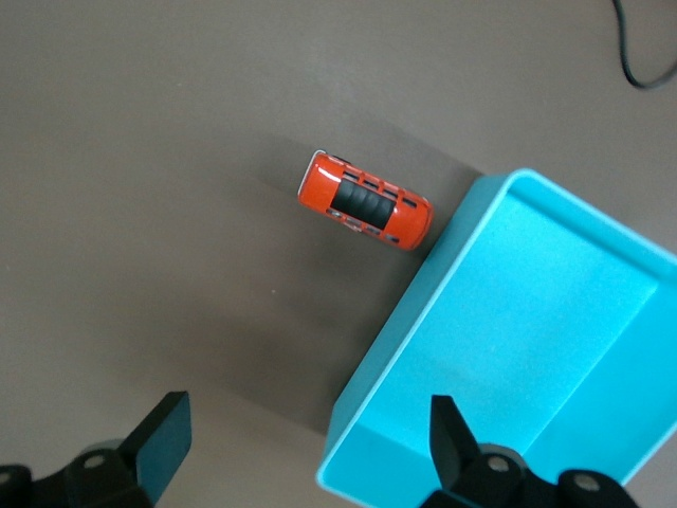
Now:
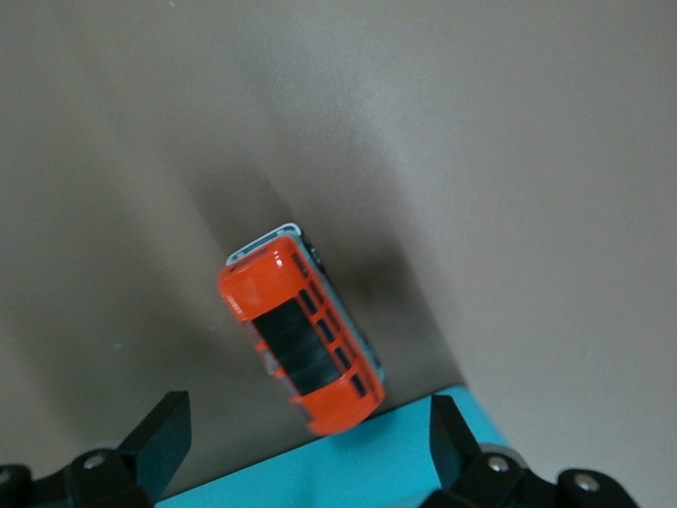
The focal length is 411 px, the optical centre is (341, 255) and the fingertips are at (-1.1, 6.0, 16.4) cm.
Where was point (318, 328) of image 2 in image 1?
[365, 184]
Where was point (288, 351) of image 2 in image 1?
[359, 211]
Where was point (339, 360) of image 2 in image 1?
[389, 195]
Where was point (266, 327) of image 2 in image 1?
[338, 205]
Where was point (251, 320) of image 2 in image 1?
[329, 206]
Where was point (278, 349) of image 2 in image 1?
[353, 213]
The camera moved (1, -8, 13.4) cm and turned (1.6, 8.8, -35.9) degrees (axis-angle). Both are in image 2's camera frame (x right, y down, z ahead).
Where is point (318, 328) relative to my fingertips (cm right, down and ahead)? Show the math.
In image 1: (365, 184)
Lens distortion: small
With the camera's turn undone = (365, 184) rotated by (-1.6, -8.8, 35.9) degrees = (339, 204)
Parallax in y = 204 - 328 = -124 px
Pixels from centre = 204 - 255 = -51 px
Depth = (focal length * move down - pixels from centre * move ahead) / parallax = (411 * (-8) - (-51) * 13.4) / (-124) = (-3288 - (-683.4)) / (-124) = -2604.6 / (-124) = 21.0 cm
Right of the camera = (x - centre x) * depth / focal length = (318 - 341) * 21.0 / 411 = -1.2 cm
Down from the camera = (y - centre y) * depth / focal length = (328 - 255) * 21.0 / 411 = 3.7 cm
Offset = (right, down, depth) - fingertips = (-1.2, 3.7, 21.0) - (-1.1, 6.0, 16.4) = (-0.1, -2.3, 4.6) cm
Would closing now pinch that exact spot? no
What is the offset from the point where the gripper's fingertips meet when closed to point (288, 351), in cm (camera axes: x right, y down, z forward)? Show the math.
In image 1: (359, 211)
Lens distortion: small
With the camera's turn undone = (359, 211) rotated by (-1.6, -8.8, 35.9) degrees = (319, 222)
Parallax in y = 222 - 351 = -129 px
Pixels from centre = 222 - 255 = -33 px
Depth = (focal length * move down - pixels from centre * move ahead) / parallax = (411 * (-8) - (-33) * 13.4) / (-129) = (-3288 - (-442.2)) / (-129) = -2845.8 / (-129) = 22.1 cm
Right of the camera = (x - centre x) * depth / focal length = (288 - 341) * 22.1 / 411 = -2.8 cm
Down from the camera = (y - centre y) * depth / focal length = (351 - 255) * 22.1 / 411 = 5.2 cm
Offset = (right, down, depth) - fingertips = (-2.8, 5.2, 22.1) - (-1.1, 6.0, 16.4) = (-1.7, -0.8, 5.7) cm
Would closing now pinch that exact spot? no
